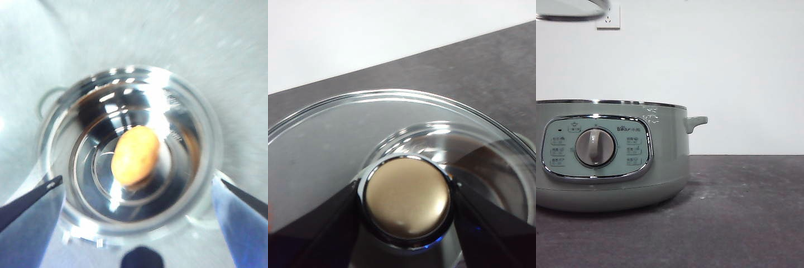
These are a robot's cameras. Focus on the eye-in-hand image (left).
Still short of the potato near 135,155 after the jaws advance 3.9 in straight ahead? Return a boolean. True
pointing line of jaws within 1.8 in of the potato near 135,155
Return a boolean. False
